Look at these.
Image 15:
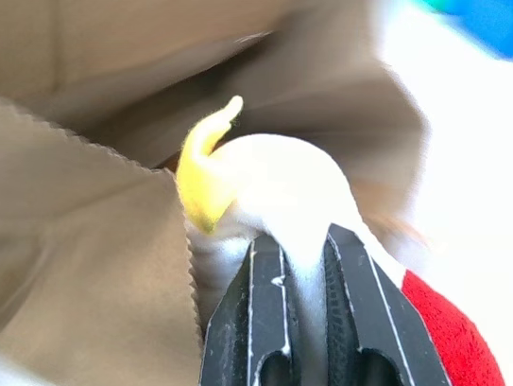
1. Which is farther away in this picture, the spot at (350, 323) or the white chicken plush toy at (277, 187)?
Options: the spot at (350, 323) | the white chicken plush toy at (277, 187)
the white chicken plush toy at (277, 187)
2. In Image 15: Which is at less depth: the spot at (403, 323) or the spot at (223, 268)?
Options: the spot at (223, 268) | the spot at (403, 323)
the spot at (403, 323)
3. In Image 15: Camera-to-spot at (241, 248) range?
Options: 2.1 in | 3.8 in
3.8 in
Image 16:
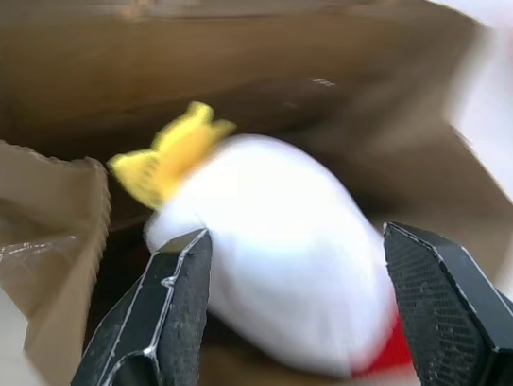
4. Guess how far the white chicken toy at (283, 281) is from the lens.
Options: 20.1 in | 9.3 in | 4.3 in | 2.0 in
4.3 in
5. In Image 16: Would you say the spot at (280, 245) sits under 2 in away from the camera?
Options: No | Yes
No
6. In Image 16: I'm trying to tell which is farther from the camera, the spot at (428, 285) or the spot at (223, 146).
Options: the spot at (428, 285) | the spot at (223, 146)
the spot at (223, 146)
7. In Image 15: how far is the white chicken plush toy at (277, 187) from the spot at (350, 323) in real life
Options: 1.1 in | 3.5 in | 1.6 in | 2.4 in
1.6 in
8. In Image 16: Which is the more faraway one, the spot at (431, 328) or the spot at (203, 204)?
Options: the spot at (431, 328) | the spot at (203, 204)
the spot at (203, 204)
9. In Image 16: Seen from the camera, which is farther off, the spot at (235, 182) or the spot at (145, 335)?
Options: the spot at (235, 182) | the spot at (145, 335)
the spot at (235, 182)
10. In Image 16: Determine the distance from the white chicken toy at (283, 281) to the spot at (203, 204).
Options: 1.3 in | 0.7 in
1.3 in
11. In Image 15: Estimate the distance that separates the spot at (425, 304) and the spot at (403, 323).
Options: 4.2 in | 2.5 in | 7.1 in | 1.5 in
1.5 in
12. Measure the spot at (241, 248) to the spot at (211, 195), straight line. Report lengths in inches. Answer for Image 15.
0.6 in
